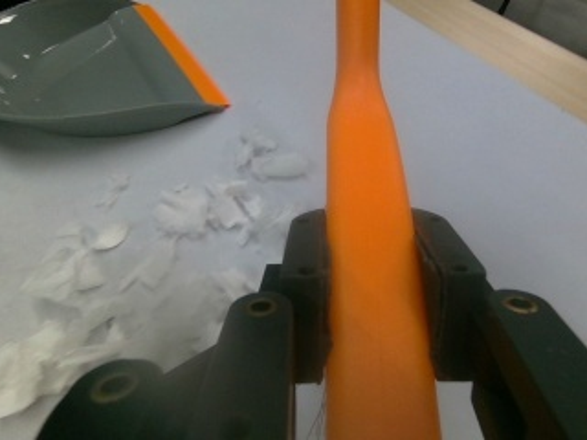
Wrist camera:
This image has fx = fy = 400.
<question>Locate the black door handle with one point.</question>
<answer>I'd need a view that shows the black door handle, and this one doesn't.</answer>
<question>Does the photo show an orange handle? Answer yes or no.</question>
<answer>Yes</answer>
